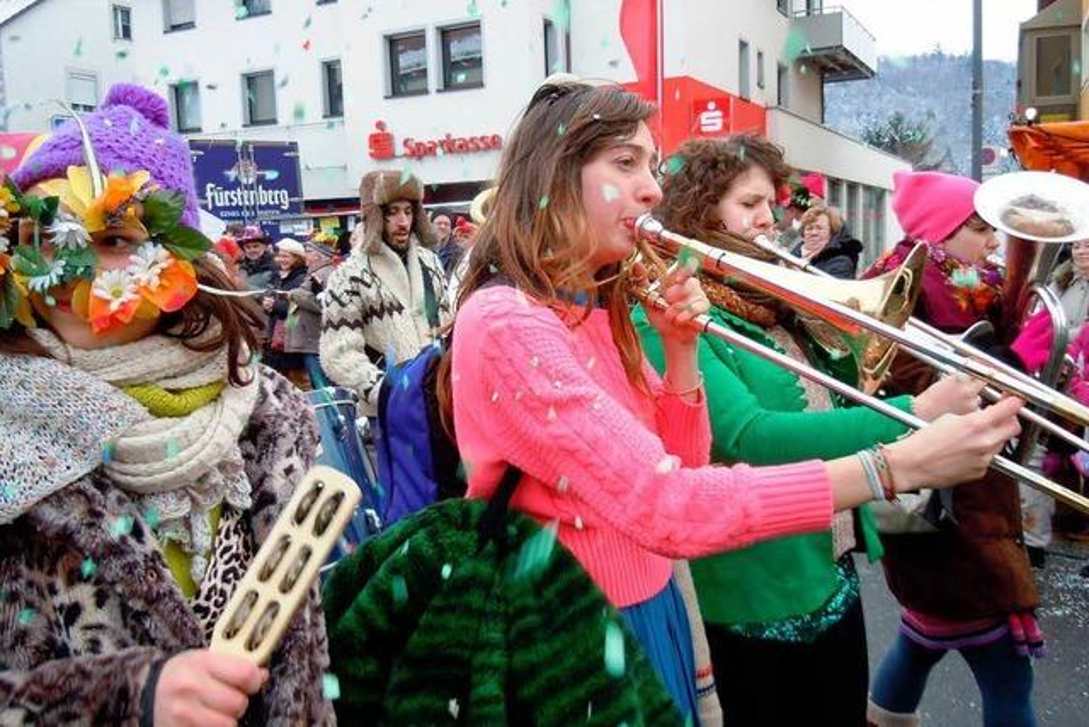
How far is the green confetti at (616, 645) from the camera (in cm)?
142.7
